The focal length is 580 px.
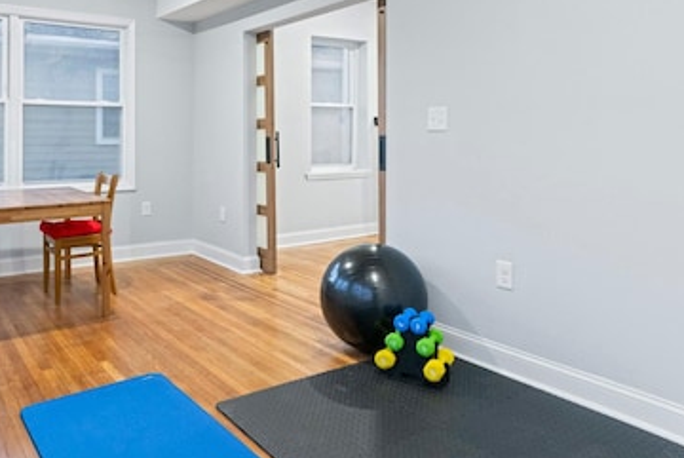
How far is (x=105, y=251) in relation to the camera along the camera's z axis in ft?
11.4

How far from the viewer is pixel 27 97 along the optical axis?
4442 millimetres

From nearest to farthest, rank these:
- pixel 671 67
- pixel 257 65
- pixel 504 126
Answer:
1. pixel 671 67
2. pixel 504 126
3. pixel 257 65

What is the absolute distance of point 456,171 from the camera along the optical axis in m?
3.07

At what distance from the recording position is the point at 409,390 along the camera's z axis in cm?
270

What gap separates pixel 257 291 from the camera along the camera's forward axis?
4298 mm

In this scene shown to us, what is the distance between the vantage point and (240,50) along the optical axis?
471 centimetres

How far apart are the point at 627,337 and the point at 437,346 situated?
760 millimetres

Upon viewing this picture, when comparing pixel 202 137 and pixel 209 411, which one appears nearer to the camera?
pixel 209 411

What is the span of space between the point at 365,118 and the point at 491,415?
4.46 m

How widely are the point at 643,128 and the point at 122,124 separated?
13.5 ft

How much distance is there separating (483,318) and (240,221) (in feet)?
8.09

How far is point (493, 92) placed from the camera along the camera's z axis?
286 centimetres

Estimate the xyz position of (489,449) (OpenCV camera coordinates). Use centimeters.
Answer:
(50, 77, 225)

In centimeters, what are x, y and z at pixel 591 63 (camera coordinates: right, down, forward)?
(102, -69, 250)

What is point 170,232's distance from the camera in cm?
539

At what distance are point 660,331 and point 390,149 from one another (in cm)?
157

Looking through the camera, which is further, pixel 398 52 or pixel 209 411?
pixel 398 52

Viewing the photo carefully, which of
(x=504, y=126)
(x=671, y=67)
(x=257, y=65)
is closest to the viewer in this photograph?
(x=671, y=67)

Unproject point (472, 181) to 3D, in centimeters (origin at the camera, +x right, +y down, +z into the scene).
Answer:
(63, -25, 300)

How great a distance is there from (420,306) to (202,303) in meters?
1.65

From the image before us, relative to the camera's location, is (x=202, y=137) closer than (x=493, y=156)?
No

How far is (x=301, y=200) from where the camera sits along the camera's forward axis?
19.8ft
